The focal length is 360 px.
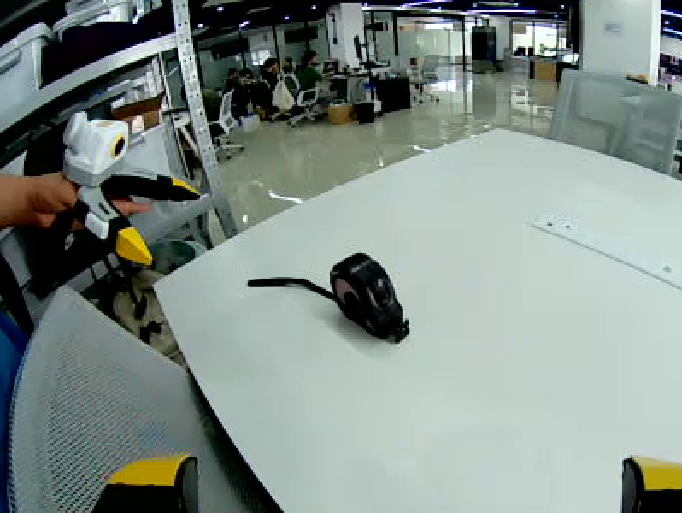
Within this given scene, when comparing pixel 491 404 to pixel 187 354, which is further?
pixel 187 354

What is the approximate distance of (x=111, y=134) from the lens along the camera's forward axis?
33.1 centimetres

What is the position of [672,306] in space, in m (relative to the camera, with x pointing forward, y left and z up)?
(0.348, -0.461, -0.059)

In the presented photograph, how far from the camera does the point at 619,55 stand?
3.343 meters

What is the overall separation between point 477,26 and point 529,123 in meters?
2.988

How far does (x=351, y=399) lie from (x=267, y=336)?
0.158 metres

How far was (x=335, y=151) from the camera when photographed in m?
3.710

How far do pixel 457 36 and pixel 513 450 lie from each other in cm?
688.2

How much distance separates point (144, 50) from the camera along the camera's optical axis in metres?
0.810

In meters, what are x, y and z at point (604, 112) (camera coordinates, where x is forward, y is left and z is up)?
(0.895, -0.831, 0.509)

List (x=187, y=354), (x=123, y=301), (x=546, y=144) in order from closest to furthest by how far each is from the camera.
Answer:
(x=187, y=354) → (x=546, y=144) → (x=123, y=301)

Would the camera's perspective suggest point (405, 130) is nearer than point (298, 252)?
No

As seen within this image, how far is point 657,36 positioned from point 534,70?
7.490 ft

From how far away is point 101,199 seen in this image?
1.113 ft

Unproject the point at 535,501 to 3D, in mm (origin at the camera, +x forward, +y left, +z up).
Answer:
(219, -156, -205)

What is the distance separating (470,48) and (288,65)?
3.170 meters

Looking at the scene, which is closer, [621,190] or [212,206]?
[621,190]

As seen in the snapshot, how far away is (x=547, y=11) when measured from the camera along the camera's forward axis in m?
4.553

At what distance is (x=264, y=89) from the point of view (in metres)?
5.382

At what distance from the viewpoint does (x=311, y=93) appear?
5.096 metres

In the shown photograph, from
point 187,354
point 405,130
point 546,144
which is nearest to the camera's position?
point 187,354

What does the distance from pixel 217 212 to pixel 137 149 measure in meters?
0.412

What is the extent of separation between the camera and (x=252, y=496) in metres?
0.299
